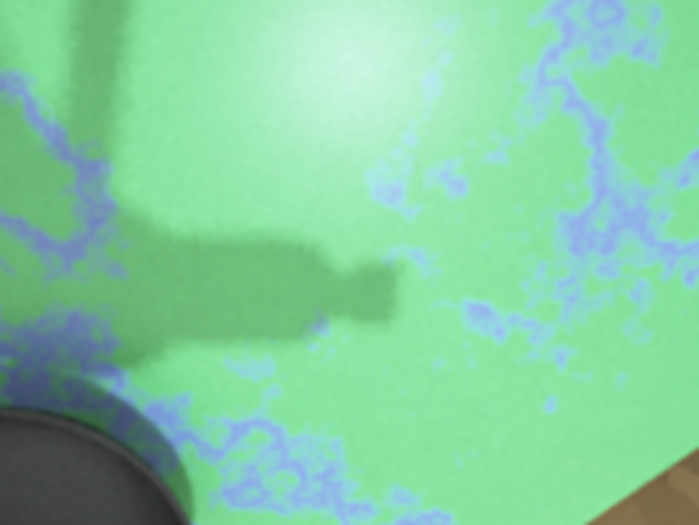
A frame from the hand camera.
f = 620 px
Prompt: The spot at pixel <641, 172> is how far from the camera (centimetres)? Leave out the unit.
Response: 23.8

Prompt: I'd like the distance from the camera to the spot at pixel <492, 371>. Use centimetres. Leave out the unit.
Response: 26.4

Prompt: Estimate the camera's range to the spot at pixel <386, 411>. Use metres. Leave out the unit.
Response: 0.267

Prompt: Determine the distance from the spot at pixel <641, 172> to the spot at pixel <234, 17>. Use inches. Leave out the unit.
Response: 6.0

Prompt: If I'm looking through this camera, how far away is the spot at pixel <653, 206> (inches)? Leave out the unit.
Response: 9.6

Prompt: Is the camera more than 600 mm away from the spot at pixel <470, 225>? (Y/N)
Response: N

